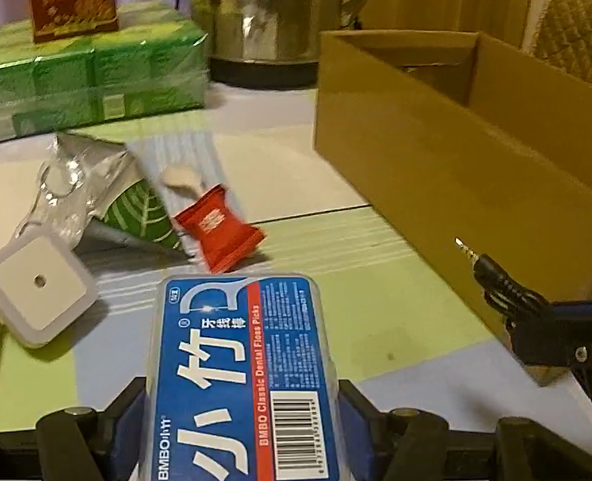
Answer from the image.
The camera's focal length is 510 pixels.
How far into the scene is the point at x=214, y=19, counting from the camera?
62.8 centimetres
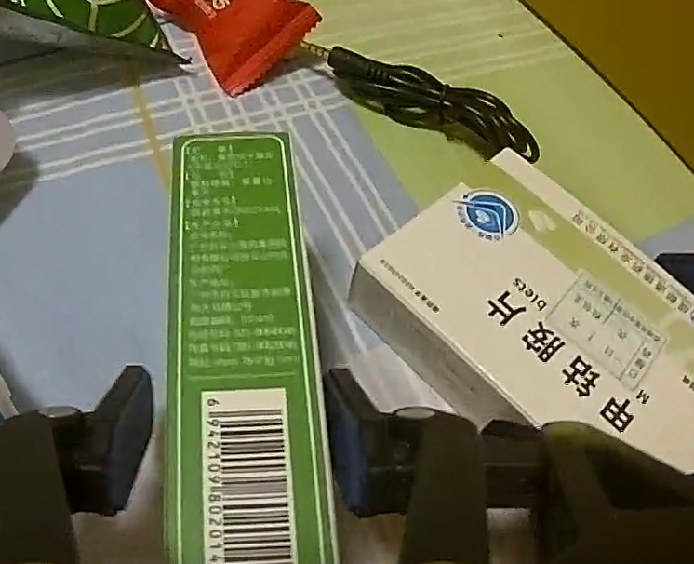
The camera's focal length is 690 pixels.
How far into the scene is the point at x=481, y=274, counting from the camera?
19.1 centimetres
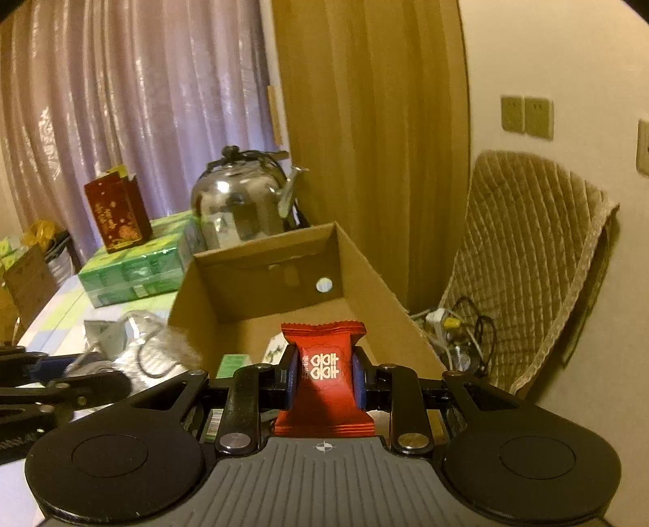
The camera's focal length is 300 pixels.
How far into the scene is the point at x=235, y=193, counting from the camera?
57.7 centimetres
